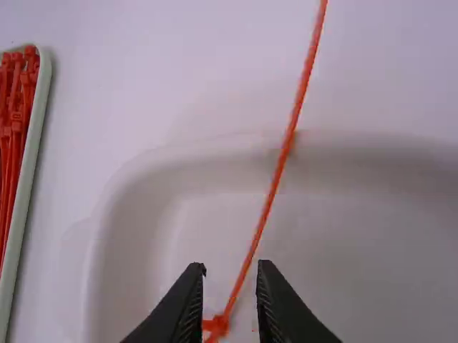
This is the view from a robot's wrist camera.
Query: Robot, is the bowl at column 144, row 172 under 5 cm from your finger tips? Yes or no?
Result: no
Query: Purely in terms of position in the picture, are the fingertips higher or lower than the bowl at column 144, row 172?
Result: lower
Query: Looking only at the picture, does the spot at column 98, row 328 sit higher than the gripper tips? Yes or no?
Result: no
